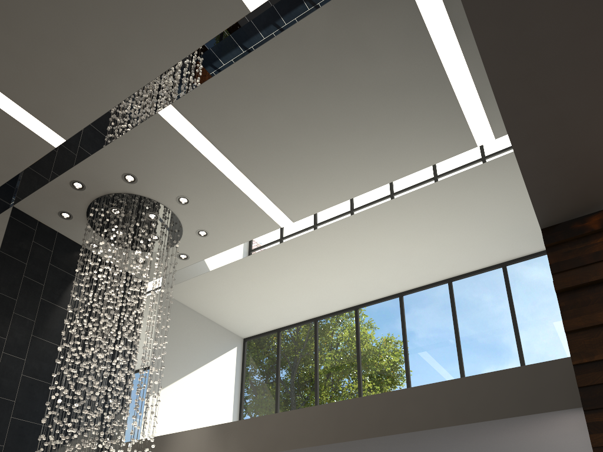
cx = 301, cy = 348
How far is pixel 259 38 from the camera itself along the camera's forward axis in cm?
471

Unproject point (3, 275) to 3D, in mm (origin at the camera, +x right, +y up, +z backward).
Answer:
(-3827, 936, -6528)

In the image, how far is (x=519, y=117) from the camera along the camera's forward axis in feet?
5.63

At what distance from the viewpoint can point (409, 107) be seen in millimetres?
5390

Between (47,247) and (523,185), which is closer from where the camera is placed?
(523,185)

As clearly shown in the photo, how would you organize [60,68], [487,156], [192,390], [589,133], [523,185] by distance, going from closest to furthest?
[589,133] < [60,68] < [487,156] < [523,185] < [192,390]

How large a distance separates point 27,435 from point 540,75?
21.7 ft

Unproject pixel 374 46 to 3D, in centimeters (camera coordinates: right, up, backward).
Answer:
(68, 284, -477)

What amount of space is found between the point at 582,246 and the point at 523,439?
13.1 feet

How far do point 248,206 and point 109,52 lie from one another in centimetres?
246

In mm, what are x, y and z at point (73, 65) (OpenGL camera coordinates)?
(-2233, 2764, -4969)

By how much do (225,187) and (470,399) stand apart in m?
3.97

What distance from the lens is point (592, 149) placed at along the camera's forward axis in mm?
1842

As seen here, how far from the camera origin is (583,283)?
81.2 inches

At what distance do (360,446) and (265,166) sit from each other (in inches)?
140

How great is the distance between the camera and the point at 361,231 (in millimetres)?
7323

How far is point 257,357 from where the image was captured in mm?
10241

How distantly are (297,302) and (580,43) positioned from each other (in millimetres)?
7776

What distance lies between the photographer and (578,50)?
4.91 ft

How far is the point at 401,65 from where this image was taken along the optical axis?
4.95 metres

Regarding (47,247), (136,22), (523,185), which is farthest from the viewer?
(47,247)

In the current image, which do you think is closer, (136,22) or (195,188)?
(136,22)

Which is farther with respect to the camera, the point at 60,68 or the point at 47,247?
the point at 47,247
